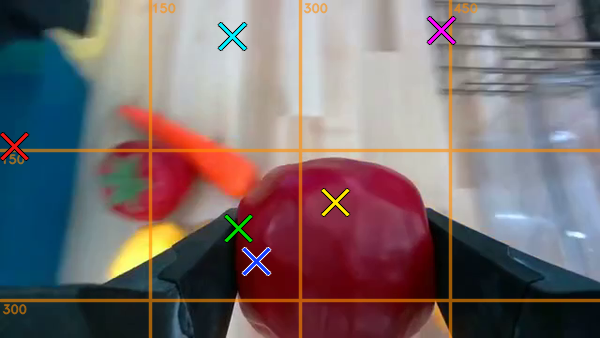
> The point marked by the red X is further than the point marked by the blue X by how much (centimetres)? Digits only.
19.4
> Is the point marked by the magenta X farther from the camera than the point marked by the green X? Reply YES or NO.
YES
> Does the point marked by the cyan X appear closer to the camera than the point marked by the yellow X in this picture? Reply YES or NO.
NO
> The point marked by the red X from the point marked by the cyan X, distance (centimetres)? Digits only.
23.1
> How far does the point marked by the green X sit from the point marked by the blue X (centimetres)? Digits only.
1.3
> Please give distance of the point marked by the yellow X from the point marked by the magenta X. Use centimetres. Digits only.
34.5
